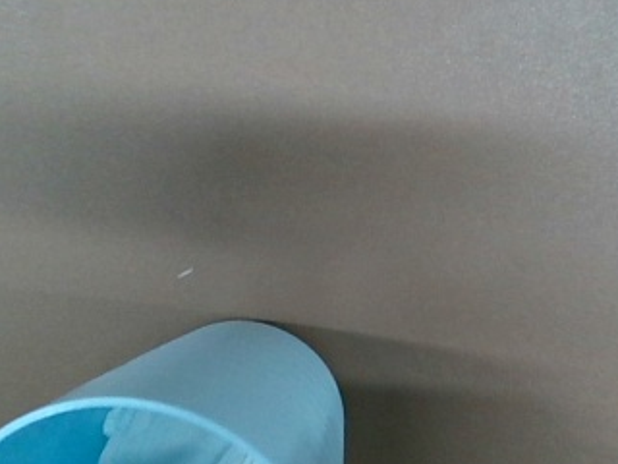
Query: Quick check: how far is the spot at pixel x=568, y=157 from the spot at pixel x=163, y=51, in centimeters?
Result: About 11.1 centimetres
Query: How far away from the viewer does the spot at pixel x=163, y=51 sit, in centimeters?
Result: About 20.8 centimetres
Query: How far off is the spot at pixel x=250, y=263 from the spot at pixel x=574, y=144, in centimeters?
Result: About 9.4 centimetres
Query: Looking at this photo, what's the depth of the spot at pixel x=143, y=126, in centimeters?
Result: About 21.3 centimetres
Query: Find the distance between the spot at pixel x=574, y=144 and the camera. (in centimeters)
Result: About 18.7 centimetres
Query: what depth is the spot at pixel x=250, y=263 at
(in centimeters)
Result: About 21.3 centimetres
